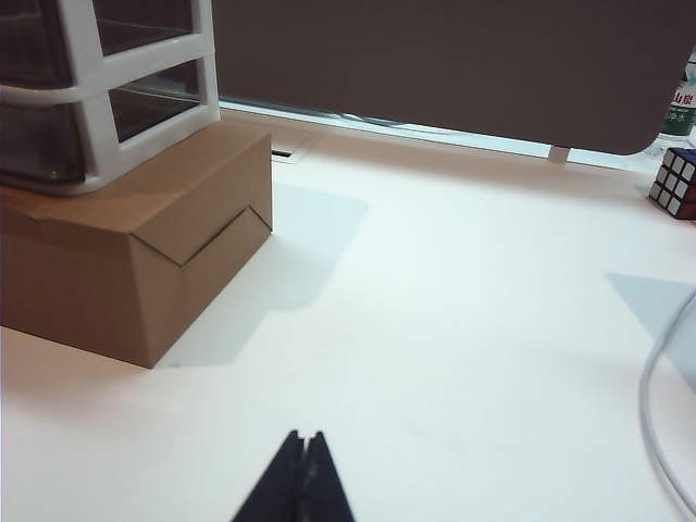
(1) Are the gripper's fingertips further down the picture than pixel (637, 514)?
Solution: No.
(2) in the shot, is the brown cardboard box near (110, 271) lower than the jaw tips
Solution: No.
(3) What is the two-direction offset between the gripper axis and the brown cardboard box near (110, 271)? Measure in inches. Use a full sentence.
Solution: Aligning the claw with the brown cardboard box near (110, 271) in the gripper frame takes 4.6 in to the left and 2.1 in down.
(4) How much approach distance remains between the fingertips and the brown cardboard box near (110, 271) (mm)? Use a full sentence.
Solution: In the gripper's forward direction, the gap from the tips to the brown cardboard box near (110, 271) measures 145 mm.
